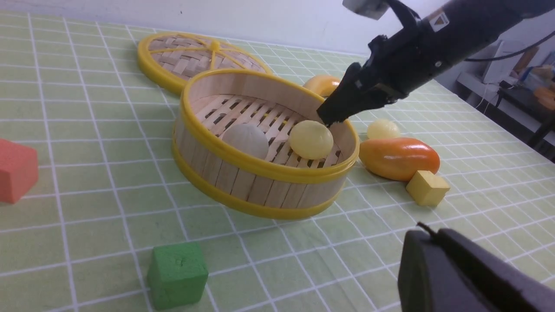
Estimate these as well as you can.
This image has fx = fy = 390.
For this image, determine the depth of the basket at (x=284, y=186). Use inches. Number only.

15

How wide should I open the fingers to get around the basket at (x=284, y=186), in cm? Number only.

19

